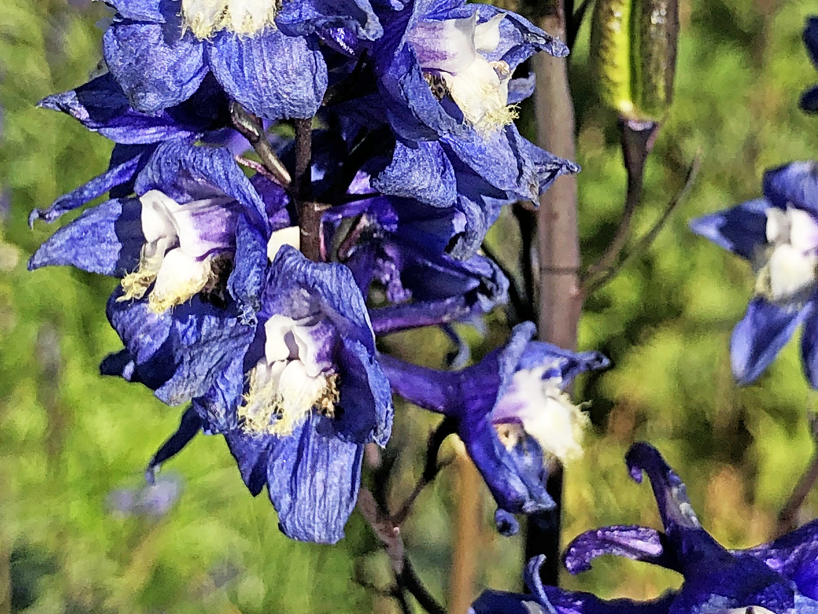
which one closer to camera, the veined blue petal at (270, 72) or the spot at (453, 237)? veined blue petal at (270, 72)
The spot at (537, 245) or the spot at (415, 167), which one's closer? spot at (415, 167)
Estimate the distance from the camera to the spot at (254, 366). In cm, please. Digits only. 14.4
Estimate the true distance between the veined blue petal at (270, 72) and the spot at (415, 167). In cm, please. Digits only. 1.6
